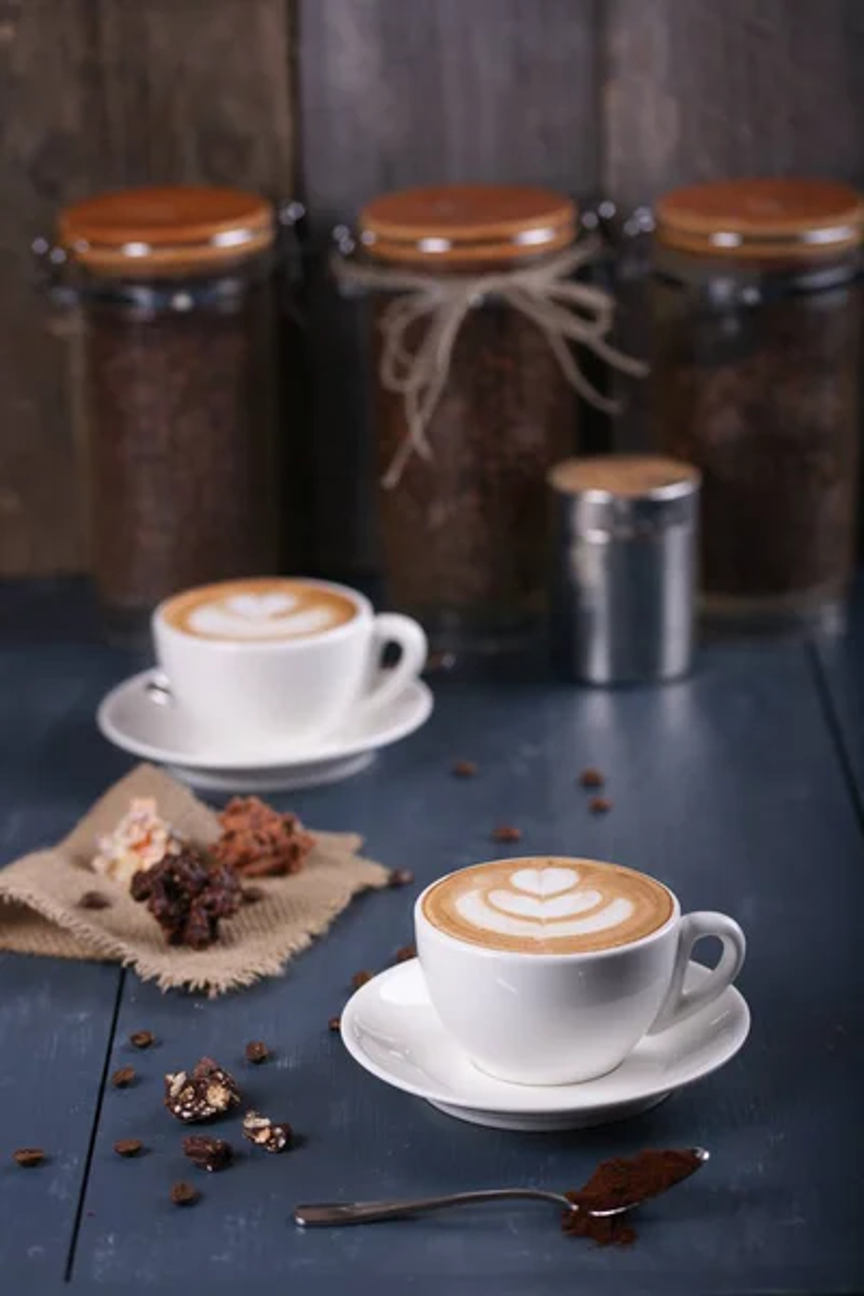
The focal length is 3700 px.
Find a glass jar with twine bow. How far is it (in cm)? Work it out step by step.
Location: (476, 394)
Endpoints: (463, 649), (480, 186)
Span in the image = √((480 − 463)² + (649 − 186)²) = 463 px
True span ≈ 22.3 cm
Depth = focal length × true span ÷ span in the image = 3700 × 22.3 ÷ 463 = 178.2 cm
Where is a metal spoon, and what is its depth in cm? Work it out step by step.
Location: (437, 1204)
Endpoints: (294, 1217), (705, 1161)
Span in the image = √((705 − 294)² + (1217 − 1161)²) = 415 px
True span ≈ 14.2 cm
Depth = focal length × true span ÷ span in the image = 3700 × 14.2 ÷ 415 = 126.6 cm
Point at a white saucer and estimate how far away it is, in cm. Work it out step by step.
Location: (493, 1102)
Endpoints: (346, 1046), (722, 1063)
Span in the image = √((722 − 346)² + (1063 − 1046)²) = 376 px
True span ≈ 13.4 cm
Depth = focal length × true span ÷ span in the image = 3700 × 13.4 ÷ 376 = 131.9 cm
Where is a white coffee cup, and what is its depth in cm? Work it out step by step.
Location: (571, 994)
Endpoints: (437, 1011), (739, 968)
Span in the image = √((739 − 437)² + (1011 − 968)²) = 305 px
True span ≈ 10.6 cm
Depth = focal length × true span ÷ span in the image = 3700 × 10.6 ÷ 305 = 128.6 cm
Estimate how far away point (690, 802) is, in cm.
160.8
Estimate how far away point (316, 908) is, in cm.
149.0
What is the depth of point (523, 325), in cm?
177.6
